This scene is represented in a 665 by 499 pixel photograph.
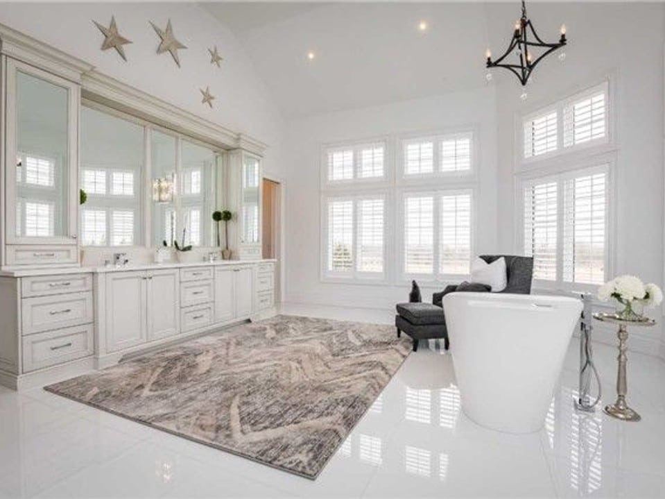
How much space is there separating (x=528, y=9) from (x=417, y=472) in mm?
5402

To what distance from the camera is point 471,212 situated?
225 inches

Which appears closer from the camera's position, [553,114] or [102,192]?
[102,192]

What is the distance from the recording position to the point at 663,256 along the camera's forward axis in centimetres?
349

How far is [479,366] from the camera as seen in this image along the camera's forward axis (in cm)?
215

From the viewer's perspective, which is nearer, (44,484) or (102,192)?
(44,484)

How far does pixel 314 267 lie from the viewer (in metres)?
6.93

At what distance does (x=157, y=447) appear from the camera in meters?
1.98

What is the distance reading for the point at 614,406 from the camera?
2338 millimetres

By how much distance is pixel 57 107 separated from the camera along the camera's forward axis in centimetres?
320

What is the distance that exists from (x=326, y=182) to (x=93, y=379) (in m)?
4.97

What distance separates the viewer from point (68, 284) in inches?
121

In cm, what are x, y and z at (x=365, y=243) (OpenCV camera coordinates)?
(63, -12, 655)

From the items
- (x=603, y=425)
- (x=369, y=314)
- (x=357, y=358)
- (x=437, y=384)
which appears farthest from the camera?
(x=369, y=314)

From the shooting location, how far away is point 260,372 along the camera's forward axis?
10.3ft

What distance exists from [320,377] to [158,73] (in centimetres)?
427

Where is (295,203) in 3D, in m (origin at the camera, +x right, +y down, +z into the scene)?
(-0.74, -0.95, 7.11)

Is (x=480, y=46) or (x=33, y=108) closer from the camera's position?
(x=33, y=108)

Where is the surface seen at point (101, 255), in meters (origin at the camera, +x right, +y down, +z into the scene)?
(-2.56, 0.07, 3.91)

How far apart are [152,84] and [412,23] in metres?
3.70

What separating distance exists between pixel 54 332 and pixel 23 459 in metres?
1.37

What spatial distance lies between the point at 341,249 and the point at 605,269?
162 inches

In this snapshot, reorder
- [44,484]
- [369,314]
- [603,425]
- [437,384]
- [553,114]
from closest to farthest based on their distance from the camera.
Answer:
[44,484]
[603,425]
[437,384]
[553,114]
[369,314]
